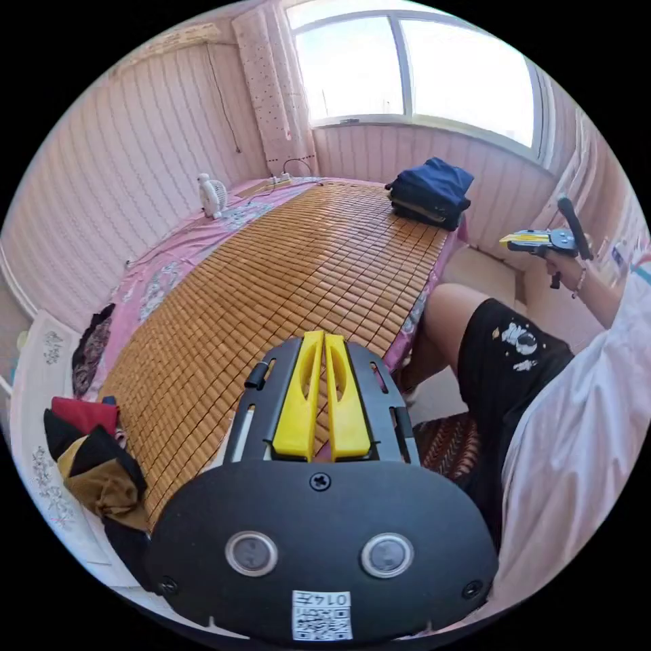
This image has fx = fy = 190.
Input: Of the spot at pixel <483, 314> and the spot at pixel <198, 201>, is the latter farther from the camera? Reply YES or NO.
Output: YES
Input: The spot at pixel <387, 338> and the spot at pixel <469, 254>: which is further from the camera?
Output: the spot at pixel <469, 254>
Input: Seen from the camera, which is farther off, the spot at pixel <477, 281> or the spot at pixel <446, 460>?
Output: the spot at pixel <477, 281>
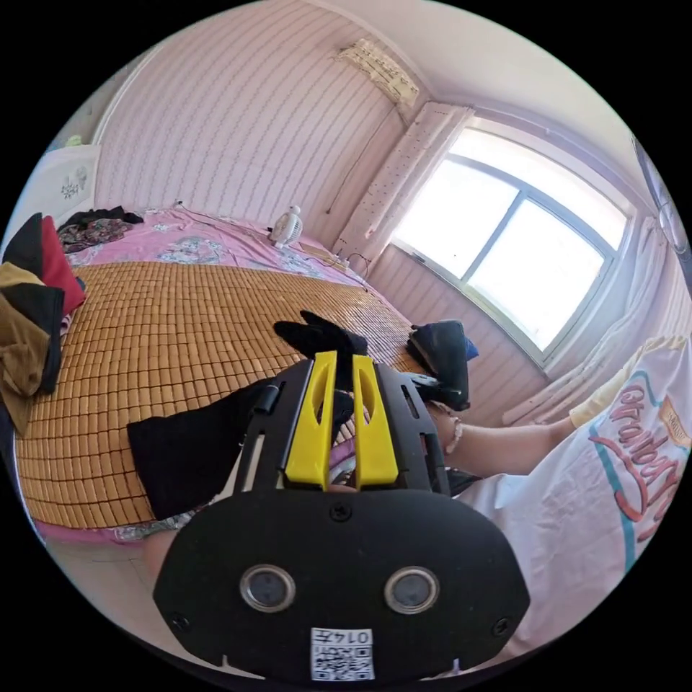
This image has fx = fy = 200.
Input: Of the spot at pixel <414, 260> and the spot at pixel <508, 396>, is the latter farther from the camera? Reply YES or NO.
Output: NO
Input: The spot at pixel <352, 209> and the spot at pixel <225, 363>: which is further from the camera?
Output: the spot at pixel <352, 209>
Input: Seen from the camera, which is farther off, the spot at pixel <386, 271> or the spot at pixel <431, 280>?
Output: the spot at pixel <386, 271>
